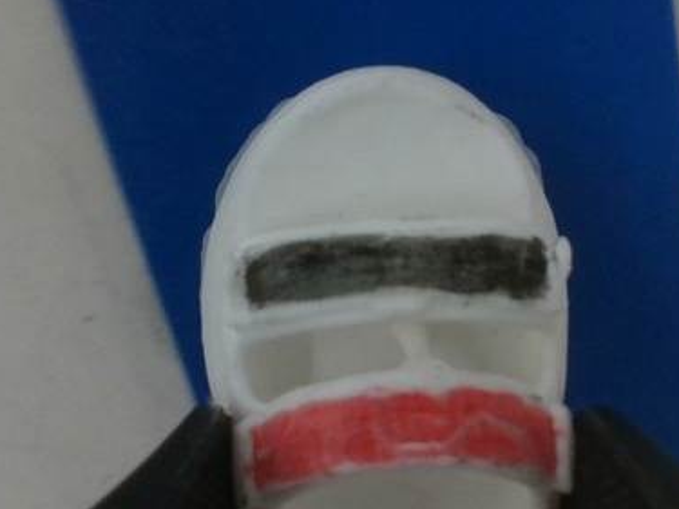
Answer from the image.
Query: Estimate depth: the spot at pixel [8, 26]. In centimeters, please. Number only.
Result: 13.4
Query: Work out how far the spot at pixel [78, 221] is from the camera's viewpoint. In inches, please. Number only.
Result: 5.7
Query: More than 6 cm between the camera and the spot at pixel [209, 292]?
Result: Yes.
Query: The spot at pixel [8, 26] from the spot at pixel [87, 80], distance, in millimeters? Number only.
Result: 15
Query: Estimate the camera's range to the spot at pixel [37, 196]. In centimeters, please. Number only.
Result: 14.3
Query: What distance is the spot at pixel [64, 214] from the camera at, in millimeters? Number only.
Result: 144
